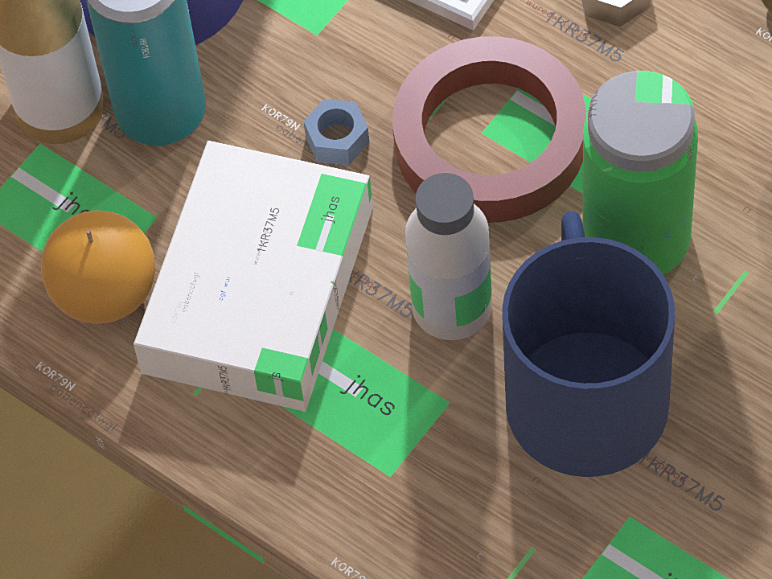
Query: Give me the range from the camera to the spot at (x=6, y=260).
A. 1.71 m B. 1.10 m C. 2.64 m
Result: A
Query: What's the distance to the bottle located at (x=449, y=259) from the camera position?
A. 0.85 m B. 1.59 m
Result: B
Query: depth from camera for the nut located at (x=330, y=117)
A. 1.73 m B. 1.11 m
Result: A
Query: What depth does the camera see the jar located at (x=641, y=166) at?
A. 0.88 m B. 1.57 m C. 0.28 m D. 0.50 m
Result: B
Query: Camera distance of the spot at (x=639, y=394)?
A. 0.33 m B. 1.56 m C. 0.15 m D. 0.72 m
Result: B
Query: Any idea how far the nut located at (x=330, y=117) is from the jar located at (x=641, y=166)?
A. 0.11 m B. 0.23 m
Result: B
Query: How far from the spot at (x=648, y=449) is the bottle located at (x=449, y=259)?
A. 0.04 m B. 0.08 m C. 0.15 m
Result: C
